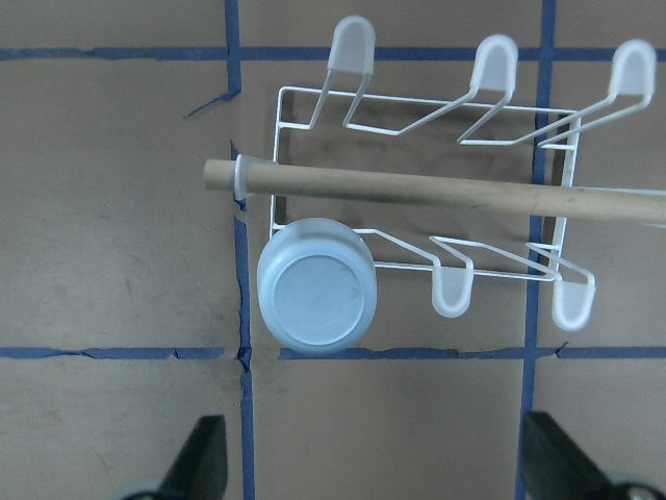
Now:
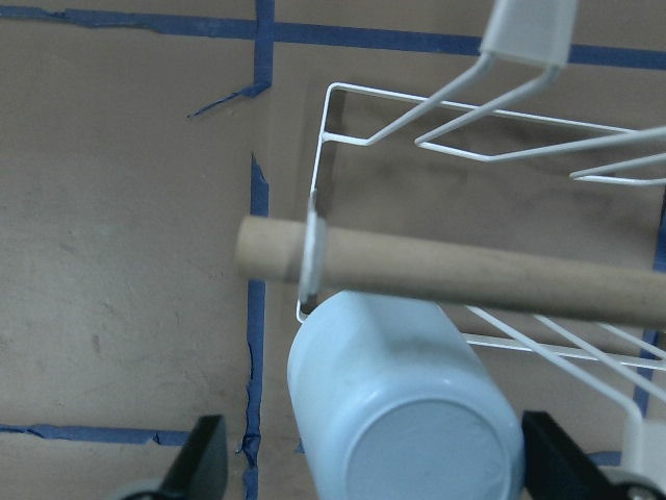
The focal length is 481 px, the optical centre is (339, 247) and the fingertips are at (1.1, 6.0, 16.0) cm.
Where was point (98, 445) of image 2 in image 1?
[133, 361]
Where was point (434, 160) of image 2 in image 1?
[361, 138]
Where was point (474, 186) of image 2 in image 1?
[391, 154]
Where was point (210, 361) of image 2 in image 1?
[211, 294]
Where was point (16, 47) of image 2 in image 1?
[60, 76]
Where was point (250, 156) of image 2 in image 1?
[229, 142]
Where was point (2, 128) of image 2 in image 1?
[54, 134]
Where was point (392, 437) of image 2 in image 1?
[298, 277]
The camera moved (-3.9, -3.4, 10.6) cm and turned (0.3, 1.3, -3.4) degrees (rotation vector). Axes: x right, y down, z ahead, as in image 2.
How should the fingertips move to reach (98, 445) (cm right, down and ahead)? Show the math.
Same point in image 1: (133, 361)
Lens distortion: small
With the camera's turn undone = (133, 361) rotated by (-0.3, -1.3, 3.4) degrees = (113, 352)
Parallax in y = 352 - 445 = -93 px
Pixels from centre = 352 - 247 = 105 px
Depth = (focal length * move down - pixels from centre * move ahead) / parallax = (481 * (-3.4) - 105 * 10.6) / (-93) = (-1635.4 - 1113) / (-93) = -2748.4 / (-93) = 29.6 cm
Right of the camera = (x - centre x) * depth / focal length = (98 - 339) * 29.6 / 481 = -14.8 cm
Down from the camera = (y - centre y) * depth / focal length = (445 - 247) * 29.6 / 481 = 12.2 cm
From the fingertips = (right, down, depth) - fingertips = (-14.8, 12.2, 29.6) - (1.1, 6.0, 16.0) = (-15.9, 6.2, 13.6) cm
Between the fingers? no
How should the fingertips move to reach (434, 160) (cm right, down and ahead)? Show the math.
Same point in image 1: (361, 138)
Lens distortion: small
With the camera's turn undone = (361, 138) rotated by (-0.3, -1.3, 3.4) degrees = (356, 142)
Parallax in x = 356 - 434 = -78 px
Pixels from centre = 356 - 339 = 17 px
Depth = (focal length * move right - pixels from centre * move ahead) / parallax = (481 * (-3.9) - 17 * 10.6) / (-78) = (-1875.9 - 180.2) / (-78) = -2056.1 / (-78) = 26.4 cm
Right of the camera = (x - centre x) * depth / focal length = (434 - 339) * 26.4 / 481 = 5.2 cm
Down from the camera = (y - centre y) * depth / focal length = (160 - 247) * 26.4 / 481 = -4.8 cm
From the fingertips = (right, down, depth) - fingertips = (5.2, -4.8, 26.4) - (1.1, 6.0, 16.0) = (4.1, -10.8, 10.4) cm
Between the fingers? no
